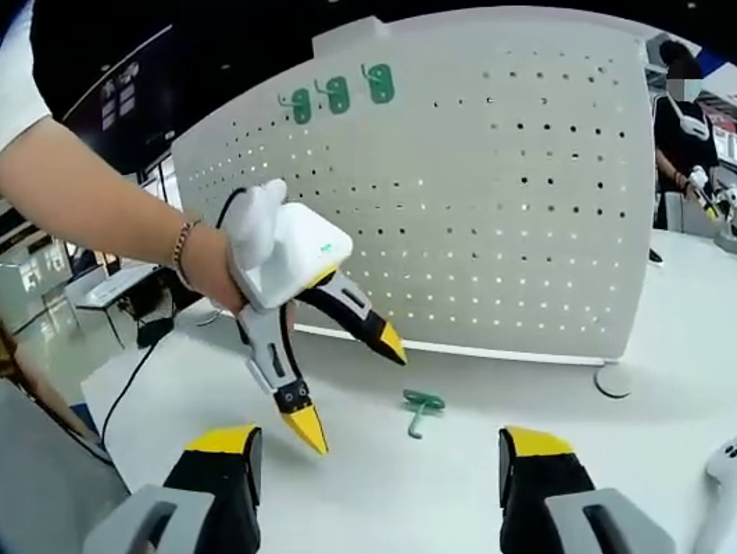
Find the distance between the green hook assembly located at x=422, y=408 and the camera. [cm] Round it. 26
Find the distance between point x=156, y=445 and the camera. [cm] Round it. 24
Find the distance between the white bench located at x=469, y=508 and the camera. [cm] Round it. 16
